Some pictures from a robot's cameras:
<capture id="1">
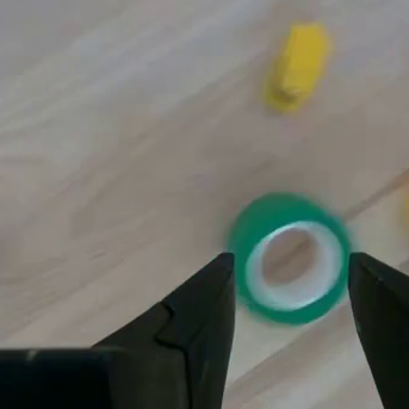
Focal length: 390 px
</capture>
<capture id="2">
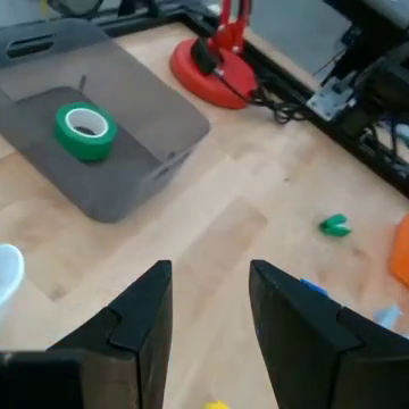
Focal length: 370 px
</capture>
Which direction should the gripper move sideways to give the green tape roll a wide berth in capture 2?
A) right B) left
A)

